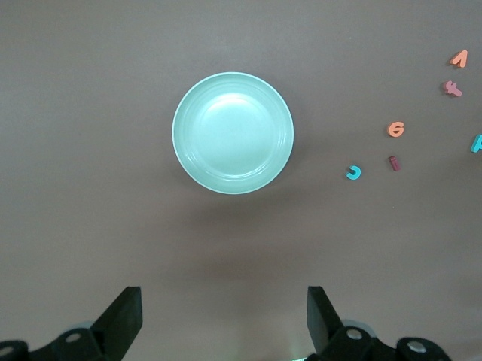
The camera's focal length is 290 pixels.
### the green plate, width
19.6 cm

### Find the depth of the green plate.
48.9 cm

